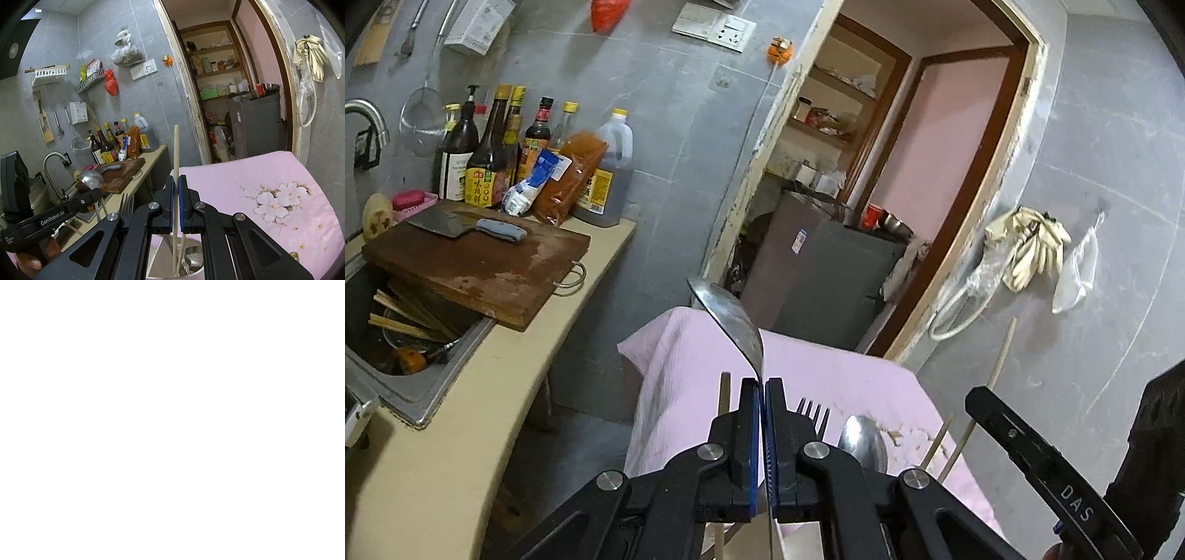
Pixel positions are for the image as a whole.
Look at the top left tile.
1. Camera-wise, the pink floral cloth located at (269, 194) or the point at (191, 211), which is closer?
The point at (191, 211)
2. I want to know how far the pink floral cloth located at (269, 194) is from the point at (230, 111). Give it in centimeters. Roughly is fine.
127 centimeters
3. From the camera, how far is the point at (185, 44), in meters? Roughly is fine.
1.63 meters
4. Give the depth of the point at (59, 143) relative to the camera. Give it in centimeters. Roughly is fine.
61 centimeters
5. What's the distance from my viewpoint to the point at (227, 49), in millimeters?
1548 millimeters
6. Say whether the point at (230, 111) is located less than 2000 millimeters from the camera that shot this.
Yes
